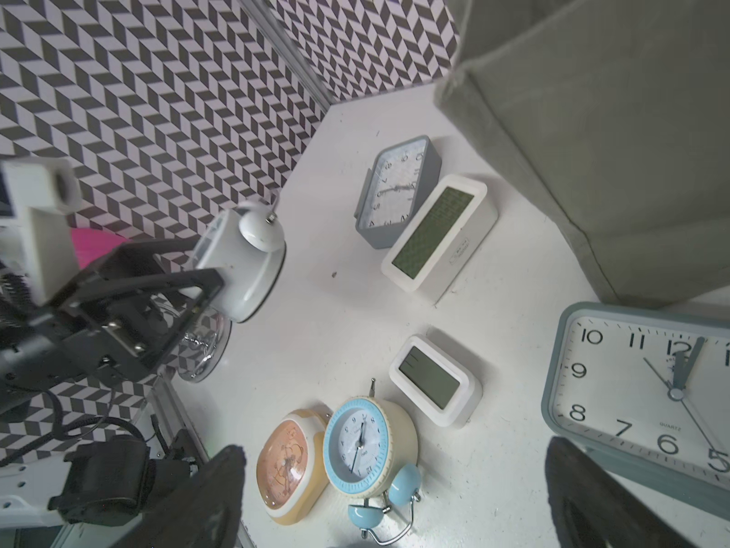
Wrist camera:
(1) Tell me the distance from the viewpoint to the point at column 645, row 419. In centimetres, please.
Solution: It's 20.1 cm away.
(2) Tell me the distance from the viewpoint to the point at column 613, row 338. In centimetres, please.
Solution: It's 23.1 cm away.
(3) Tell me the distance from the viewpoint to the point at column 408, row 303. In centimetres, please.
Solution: It's 36.9 cm away.
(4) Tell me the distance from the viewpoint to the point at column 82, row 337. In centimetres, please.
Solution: It's 19.5 cm away.
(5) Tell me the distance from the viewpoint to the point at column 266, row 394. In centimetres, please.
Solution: It's 44.1 cm away.
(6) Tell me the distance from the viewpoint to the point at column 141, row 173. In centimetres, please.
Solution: It's 61.4 cm away.
